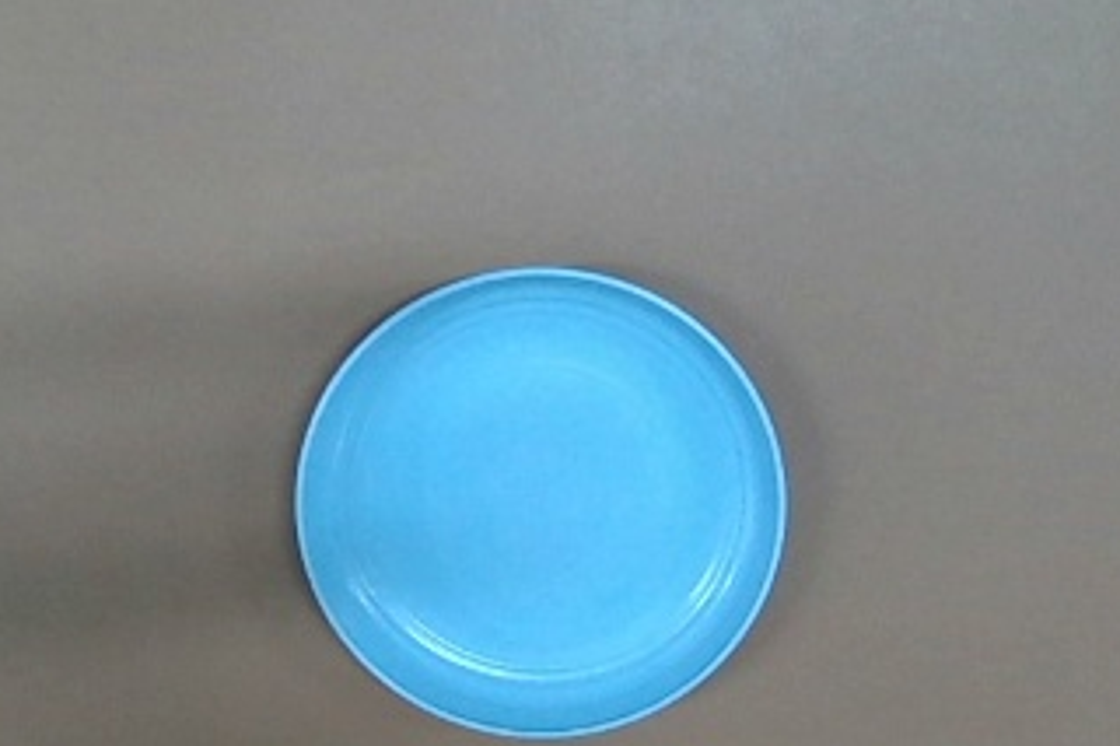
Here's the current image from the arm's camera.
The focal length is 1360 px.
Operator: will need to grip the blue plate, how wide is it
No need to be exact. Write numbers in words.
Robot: twenty centimetres
